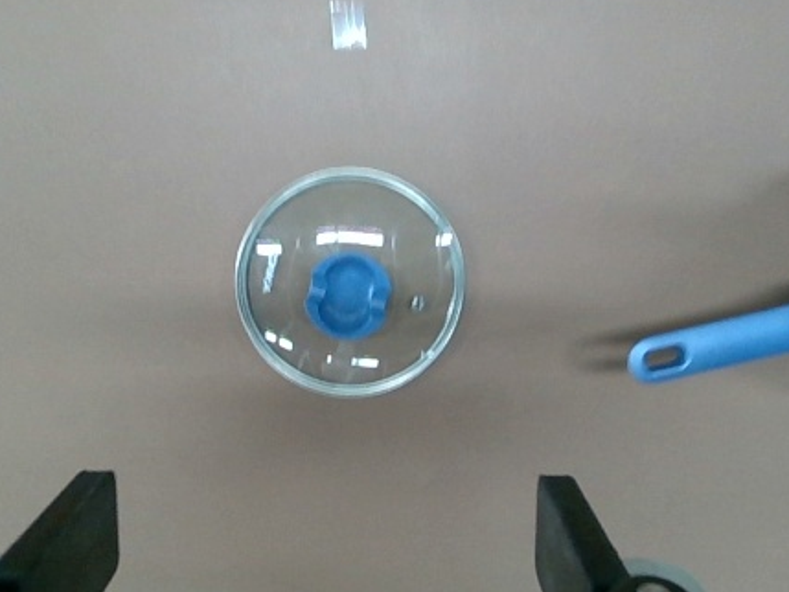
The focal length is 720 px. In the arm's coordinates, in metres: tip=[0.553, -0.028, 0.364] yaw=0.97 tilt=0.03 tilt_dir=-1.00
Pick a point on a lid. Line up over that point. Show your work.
Lid: at (350, 306)
Going straight down, the gripper lands at: (369, 241)
Offset right in the image ~ -0.014 m
Offset up in the image ~ -0.042 m
Image right, in the arm's axes = (cos(yaw), sin(yaw)) = (cos(0.97), sin(0.97)) = (0.565, 0.825)
Image up, in the arm's axes = (-sin(yaw), cos(yaw)) = (-0.825, 0.565)
Move = offset right * image right + offset up * image up = -0.014 * (0.565, 0.825) + (-0.042) * (-0.825, 0.565) = (0.027, -0.035) m
New position = tip + move = (0.553, -0.028) + (0.027, -0.035) = (0.580, -0.063) m
Distance to move = sqrt(0.027**2 + (-0.035)**2) = 0.044 m
Lined up already (within 0.02 m)? 0.044 >= 0.02, so no
